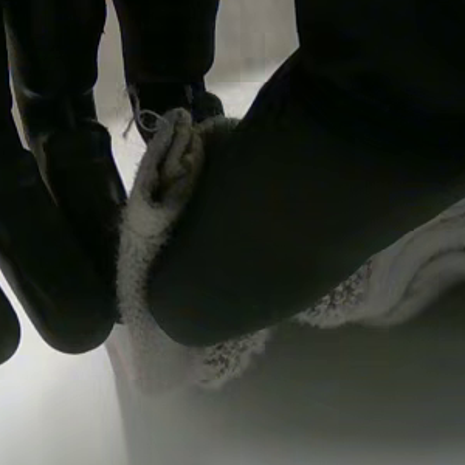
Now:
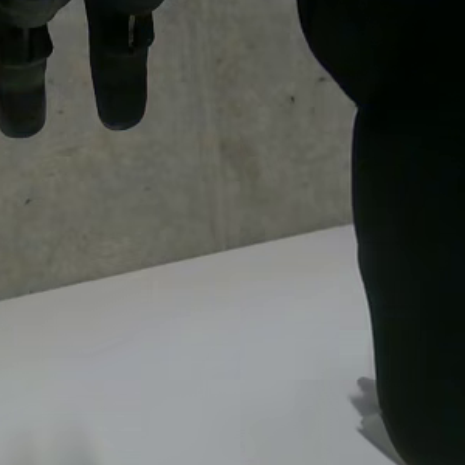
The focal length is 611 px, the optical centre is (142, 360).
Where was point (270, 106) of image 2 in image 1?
out of view
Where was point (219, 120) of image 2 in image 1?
out of view
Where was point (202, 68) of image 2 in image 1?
out of view
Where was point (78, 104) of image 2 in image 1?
out of view
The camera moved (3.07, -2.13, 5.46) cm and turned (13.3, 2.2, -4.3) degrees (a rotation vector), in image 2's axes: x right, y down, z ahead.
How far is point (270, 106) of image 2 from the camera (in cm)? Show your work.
In image 1: out of view, so can't triangulate
Depth by eye ≈ 66.8 cm
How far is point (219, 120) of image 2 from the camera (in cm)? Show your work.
In image 1: out of view, so can't triangulate
Depth by eye ≈ 66.2 cm
